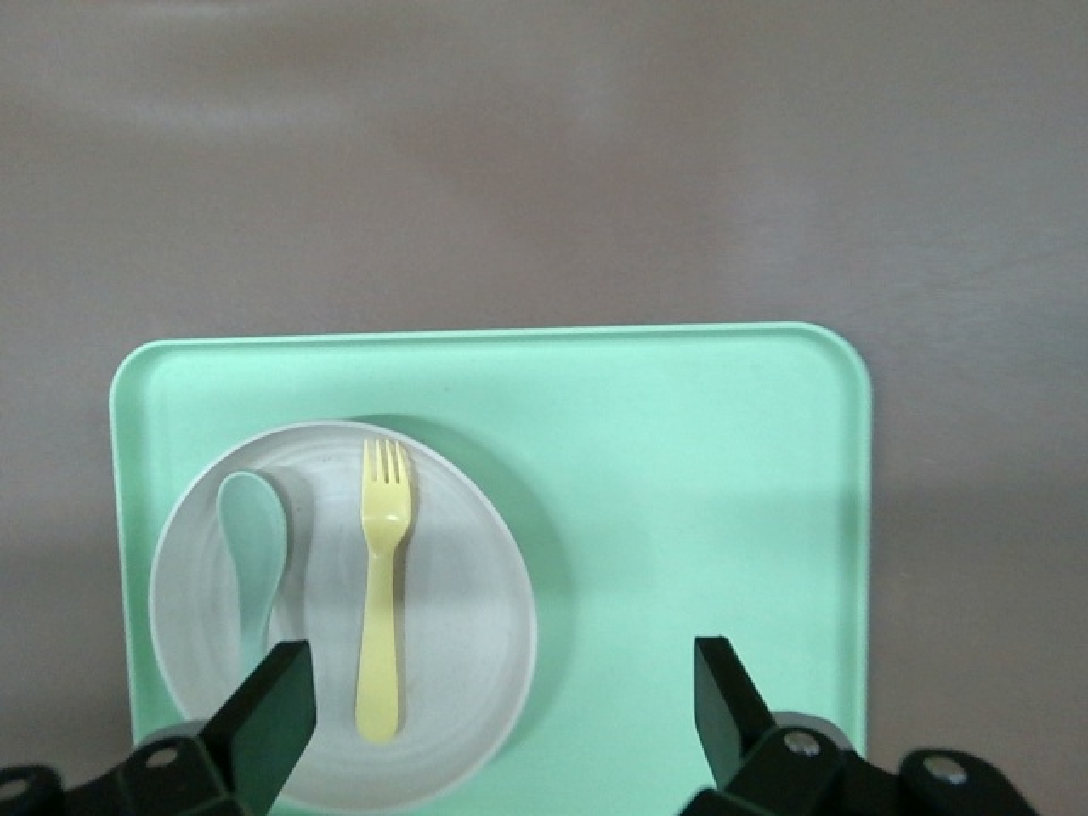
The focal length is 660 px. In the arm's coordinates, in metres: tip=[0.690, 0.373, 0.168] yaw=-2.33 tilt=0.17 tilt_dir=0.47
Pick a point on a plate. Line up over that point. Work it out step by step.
Plate: at (458, 577)
Going straight down, the gripper lands at: (574, 511)
Offset right in the image ~ -0.059 m
Offset up in the image ~ -0.034 m
Image right, in the arm's axes = (cos(yaw), sin(yaw)) = (cos(-2.33), sin(-2.33)) = (-0.688, -0.725)
Image up, in the arm's axes = (-sin(yaw), cos(yaw)) = (0.725, -0.688)
Move = offset right * image right + offset up * image up = -0.059 * (-0.688, -0.725) + (-0.034) * (0.725, -0.688) = (0.016, 0.066) m
Target = tip + move = (0.690, 0.373) + (0.016, 0.066) = (0.706, 0.439) m
Distance to move = sqrt(0.016**2 + 0.066**2) = 0.068 m
Lined up before moving (within 0.02 m)? 0.068 >= 0.02, so no
